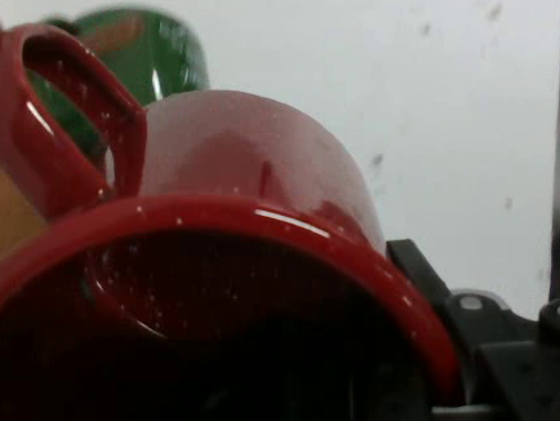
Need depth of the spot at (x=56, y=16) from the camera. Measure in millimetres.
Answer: The spot at (x=56, y=16) sits about 489 mm away.
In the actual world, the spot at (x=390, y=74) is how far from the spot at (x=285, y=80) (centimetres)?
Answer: Roughly 6.5 cm.
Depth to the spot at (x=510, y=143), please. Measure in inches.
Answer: About 18.7 in from the camera.
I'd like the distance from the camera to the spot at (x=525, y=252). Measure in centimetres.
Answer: It's 45.5 cm away.
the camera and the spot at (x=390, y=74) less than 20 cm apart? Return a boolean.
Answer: false
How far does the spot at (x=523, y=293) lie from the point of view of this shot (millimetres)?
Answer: Depth: 448 mm.
